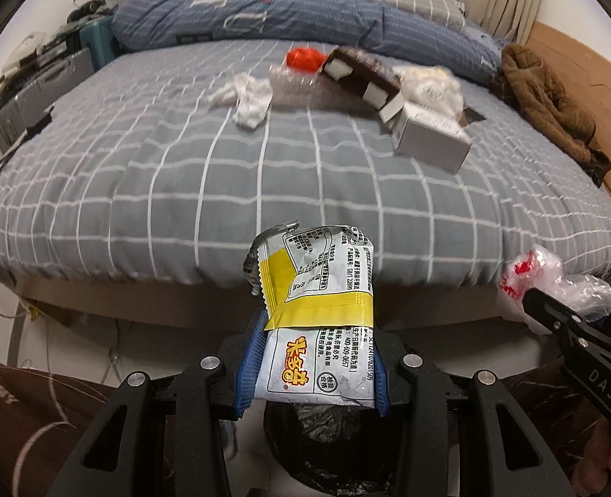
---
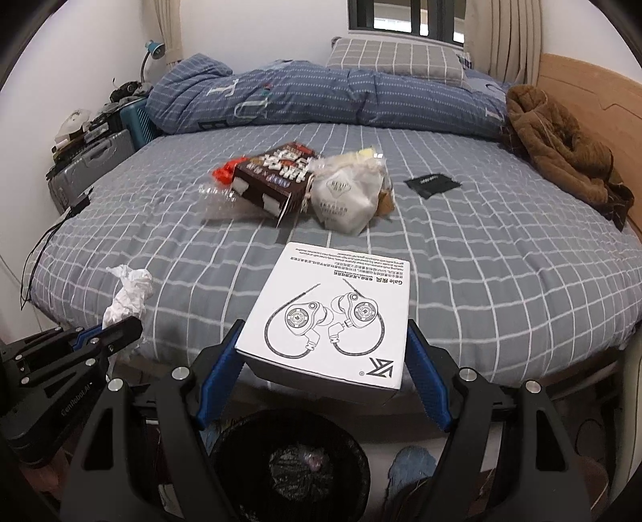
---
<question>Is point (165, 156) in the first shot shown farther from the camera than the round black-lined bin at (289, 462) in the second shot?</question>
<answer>nope</answer>
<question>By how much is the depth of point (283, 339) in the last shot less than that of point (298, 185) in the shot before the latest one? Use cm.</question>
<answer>10.1 cm</answer>
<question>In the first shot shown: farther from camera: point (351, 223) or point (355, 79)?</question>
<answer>point (355, 79)</answer>
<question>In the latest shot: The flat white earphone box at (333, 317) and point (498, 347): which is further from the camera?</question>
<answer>point (498, 347)</answer>
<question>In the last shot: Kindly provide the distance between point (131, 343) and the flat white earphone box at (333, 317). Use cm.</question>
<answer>about 15.2 cm</answer>
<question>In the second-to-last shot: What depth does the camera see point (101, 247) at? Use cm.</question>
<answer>about 18.0 cm</answer>
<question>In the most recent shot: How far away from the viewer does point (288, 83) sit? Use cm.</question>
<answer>about 72.4 cm</answer>
